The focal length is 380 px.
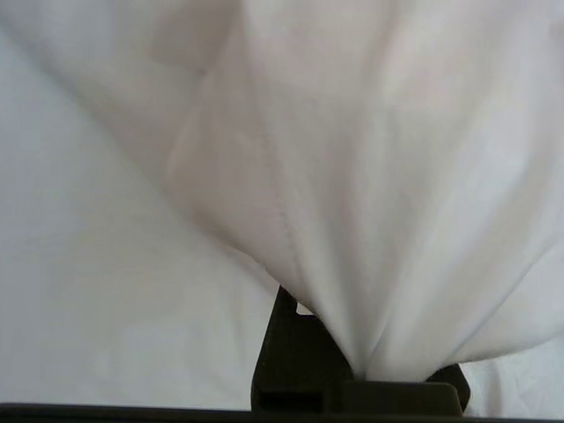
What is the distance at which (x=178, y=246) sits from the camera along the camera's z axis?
28.0 centimetres

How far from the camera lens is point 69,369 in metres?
0.240

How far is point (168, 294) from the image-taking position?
26.8cm

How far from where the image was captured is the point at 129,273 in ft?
0.871

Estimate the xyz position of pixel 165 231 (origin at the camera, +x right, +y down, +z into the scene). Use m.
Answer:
(-0.084, 0.014, 0.282)

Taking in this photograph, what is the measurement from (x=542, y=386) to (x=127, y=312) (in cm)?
32.3

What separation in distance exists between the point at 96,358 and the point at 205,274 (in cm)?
8.5

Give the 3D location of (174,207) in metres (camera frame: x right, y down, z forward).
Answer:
(-0.080, -0.003, 0.290)

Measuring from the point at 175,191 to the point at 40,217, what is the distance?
0.090m

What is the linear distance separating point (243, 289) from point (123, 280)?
3.22 inches

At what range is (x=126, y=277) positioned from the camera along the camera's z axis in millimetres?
264

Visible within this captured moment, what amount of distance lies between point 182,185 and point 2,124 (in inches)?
5.21

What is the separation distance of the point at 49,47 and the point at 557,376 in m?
0.453

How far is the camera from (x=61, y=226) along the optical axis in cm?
26.7

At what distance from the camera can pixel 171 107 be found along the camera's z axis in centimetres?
26.8

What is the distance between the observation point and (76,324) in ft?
0.812

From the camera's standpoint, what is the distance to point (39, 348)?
238 millimetres

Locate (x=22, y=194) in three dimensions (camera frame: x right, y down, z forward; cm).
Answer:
(-17.7, -1.1, 26.9)
